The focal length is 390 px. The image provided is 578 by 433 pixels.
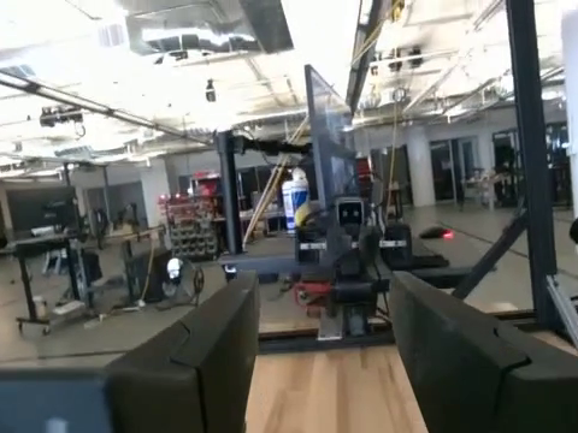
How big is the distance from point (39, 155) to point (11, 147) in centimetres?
30.3

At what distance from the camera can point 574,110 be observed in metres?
2.985

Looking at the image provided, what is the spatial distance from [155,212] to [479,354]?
14.615 ft

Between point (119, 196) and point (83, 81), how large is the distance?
121.2 cm

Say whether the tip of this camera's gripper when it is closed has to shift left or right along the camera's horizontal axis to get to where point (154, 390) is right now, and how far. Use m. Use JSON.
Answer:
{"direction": "left", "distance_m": 0.025}

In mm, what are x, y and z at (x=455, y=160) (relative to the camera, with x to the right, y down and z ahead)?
(1754, -589, 4088)

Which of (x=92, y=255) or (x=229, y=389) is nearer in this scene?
(x=229, y=389)

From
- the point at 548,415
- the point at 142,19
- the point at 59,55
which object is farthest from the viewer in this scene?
the point at 59,55

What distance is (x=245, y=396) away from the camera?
0.285ft

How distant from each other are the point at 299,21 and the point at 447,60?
1.788 metres

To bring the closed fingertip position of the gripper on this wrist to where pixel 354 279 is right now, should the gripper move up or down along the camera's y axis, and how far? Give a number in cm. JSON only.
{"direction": "down", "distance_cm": 10.7}

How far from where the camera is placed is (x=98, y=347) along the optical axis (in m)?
2.811

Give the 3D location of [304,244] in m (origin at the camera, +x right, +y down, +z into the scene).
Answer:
(0.044, 0.082, 1.126)

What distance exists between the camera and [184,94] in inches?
168.98

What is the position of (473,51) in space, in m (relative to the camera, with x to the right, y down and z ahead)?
(1.902, -1.703, 3.990)

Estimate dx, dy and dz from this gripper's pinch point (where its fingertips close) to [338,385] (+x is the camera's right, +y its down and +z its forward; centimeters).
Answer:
(6.0, 21.8, 43.6)

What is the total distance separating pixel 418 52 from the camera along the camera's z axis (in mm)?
3944

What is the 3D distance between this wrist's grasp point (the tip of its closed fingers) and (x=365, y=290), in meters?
0.689

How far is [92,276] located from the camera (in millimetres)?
3948

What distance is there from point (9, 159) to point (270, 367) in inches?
194.49

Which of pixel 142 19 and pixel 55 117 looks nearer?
pixel 142 19

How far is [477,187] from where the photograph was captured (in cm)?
408.0

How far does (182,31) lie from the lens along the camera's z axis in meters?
3.320

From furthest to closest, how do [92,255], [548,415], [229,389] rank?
[92,255] > [229,389] > [548,415]

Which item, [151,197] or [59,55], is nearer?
[59,55]

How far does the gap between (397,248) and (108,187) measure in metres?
3.977

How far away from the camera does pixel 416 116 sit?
434.6 cm
